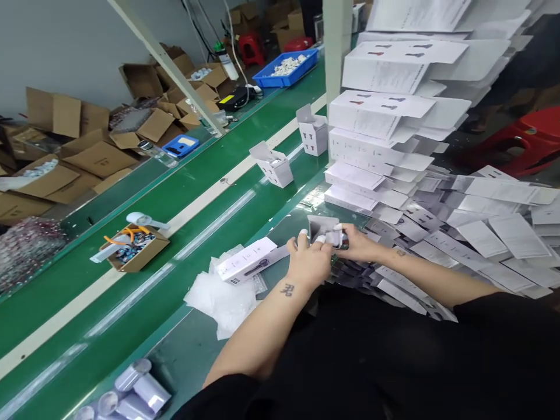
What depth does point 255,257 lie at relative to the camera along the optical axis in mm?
550

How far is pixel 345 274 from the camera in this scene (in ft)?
3.578

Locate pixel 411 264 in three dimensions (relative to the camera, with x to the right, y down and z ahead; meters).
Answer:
(0.256, 0.141, 0.356)

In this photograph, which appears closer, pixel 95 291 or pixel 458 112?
pixel 458 112

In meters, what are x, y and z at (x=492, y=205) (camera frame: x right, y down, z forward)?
(0.756, -0.020, 0.646)

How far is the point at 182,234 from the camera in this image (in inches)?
32.24

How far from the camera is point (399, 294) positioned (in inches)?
30.79

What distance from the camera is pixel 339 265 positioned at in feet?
3.393

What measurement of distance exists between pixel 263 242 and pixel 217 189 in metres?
0.431

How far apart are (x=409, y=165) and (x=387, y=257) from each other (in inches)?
11.60

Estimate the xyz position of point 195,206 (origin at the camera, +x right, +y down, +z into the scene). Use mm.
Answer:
(-382, -24, 833)

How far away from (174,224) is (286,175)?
1.836 feet

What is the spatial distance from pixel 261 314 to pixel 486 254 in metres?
0.850

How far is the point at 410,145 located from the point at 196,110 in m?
1.014

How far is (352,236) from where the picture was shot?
1.346ft

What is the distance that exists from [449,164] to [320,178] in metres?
1.667

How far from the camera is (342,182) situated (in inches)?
23.13

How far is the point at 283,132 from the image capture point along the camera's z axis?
94.1 centimetres

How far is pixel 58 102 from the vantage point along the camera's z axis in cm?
194.7
